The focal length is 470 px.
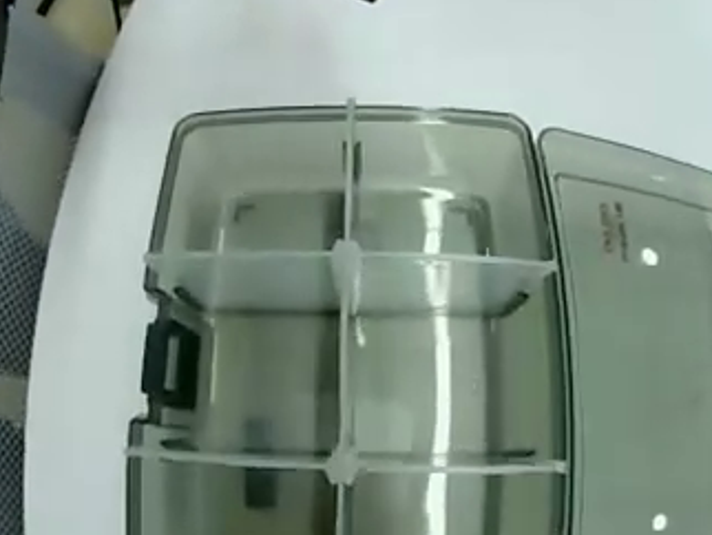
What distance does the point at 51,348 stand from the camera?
6.42 inches

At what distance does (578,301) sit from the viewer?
5.42 inches

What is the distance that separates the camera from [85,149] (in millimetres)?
199

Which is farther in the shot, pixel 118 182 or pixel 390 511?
pixel 118 182

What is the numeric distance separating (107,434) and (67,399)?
0.024 m

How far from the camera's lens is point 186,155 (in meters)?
0.143

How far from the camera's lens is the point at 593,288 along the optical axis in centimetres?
14.0

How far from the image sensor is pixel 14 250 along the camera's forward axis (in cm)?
20.1

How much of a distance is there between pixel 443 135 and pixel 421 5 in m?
0.130

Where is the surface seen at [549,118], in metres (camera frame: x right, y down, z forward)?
(0.090, -0.073, 0.199)

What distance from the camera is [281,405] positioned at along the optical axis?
154mm

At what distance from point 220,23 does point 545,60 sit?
0.171 meters

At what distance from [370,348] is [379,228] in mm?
46

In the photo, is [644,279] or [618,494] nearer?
[618,494]

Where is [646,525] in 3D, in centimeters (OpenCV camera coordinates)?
(9.6, 7.8, 11.3)

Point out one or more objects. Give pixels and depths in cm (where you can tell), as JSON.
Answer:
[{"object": "lid", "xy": [664, 381], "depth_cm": 13.1}, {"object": "short divider", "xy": [337, 518]}, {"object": "box", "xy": [454, 361], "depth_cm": 15.9}]

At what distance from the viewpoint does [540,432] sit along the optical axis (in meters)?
0.121
